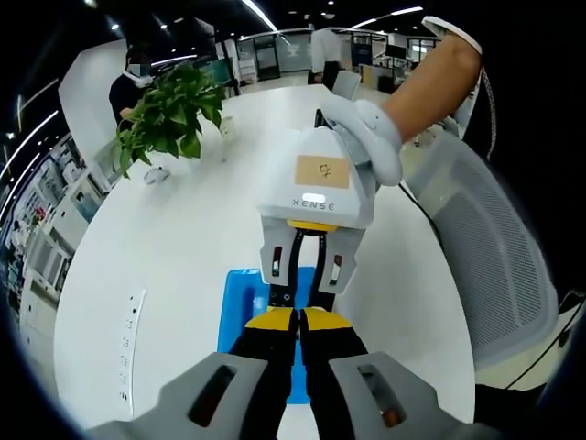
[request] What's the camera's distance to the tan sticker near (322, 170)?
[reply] 8.8 cm
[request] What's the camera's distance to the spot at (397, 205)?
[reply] 35.9 cm
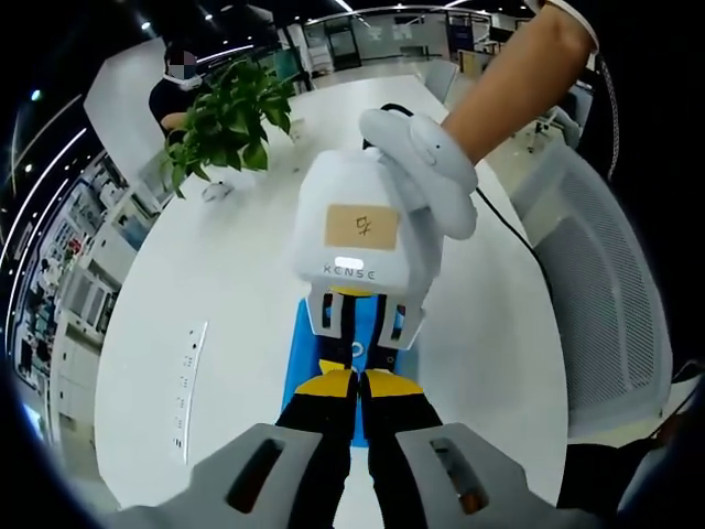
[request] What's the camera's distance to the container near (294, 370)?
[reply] 23.9 cm
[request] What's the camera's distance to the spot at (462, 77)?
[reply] 325.8 cm
